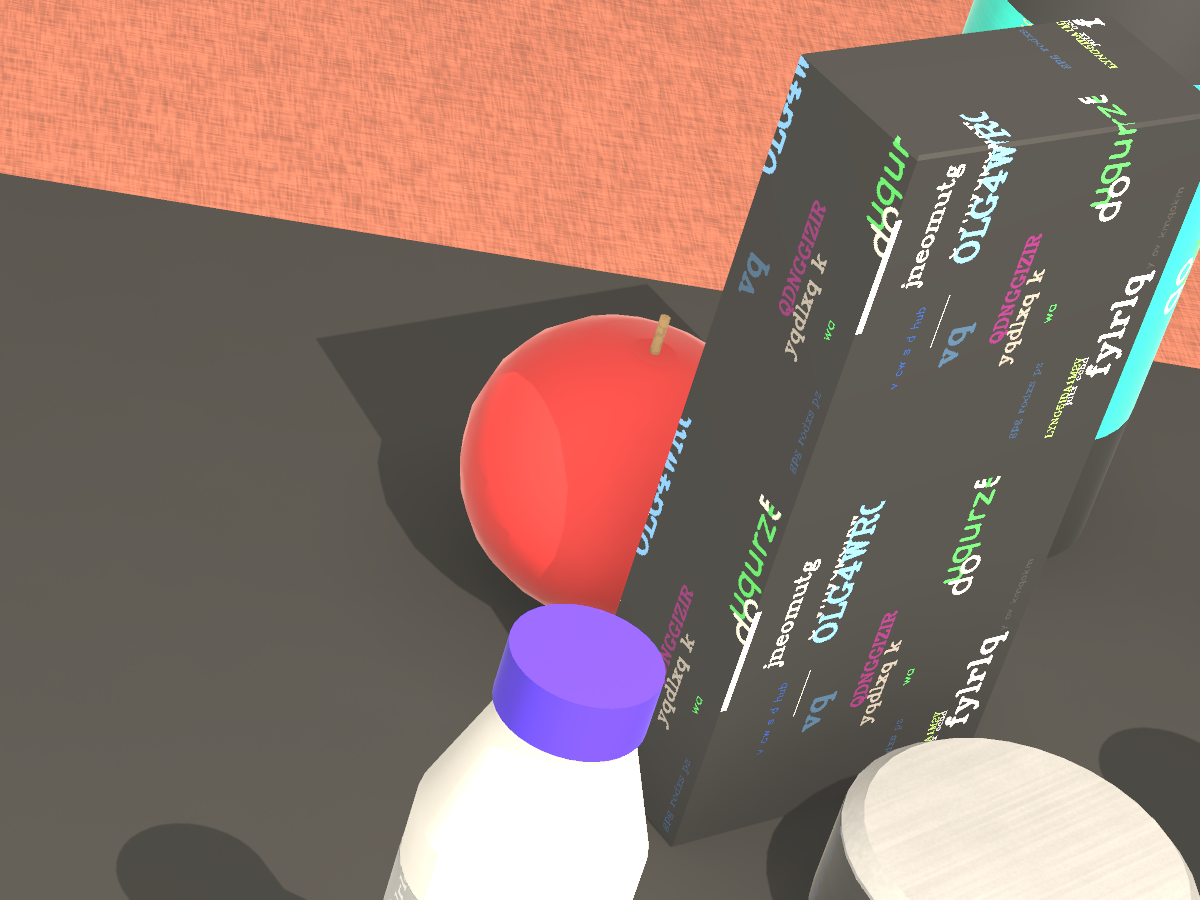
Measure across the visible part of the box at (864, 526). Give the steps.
Physical size ~ 19.8 cm
Endpoints: (768, 819), (1031, 25)
Size in the image = sqrt((1031 - 768)**2 + (819 - 25)**2) = 836 px
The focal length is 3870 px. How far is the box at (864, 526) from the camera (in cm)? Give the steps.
Depth = focal length * physical size / size in the image = 3870 * 19.8 / 836 = 91.7 cm
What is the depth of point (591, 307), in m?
1.074
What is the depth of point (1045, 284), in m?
0.841
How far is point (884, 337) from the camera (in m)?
0.820
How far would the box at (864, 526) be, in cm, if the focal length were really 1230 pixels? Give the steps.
Depth = focal length * physical size / size in the image = 1230 * 19.8 / 836 = 29.1 cm
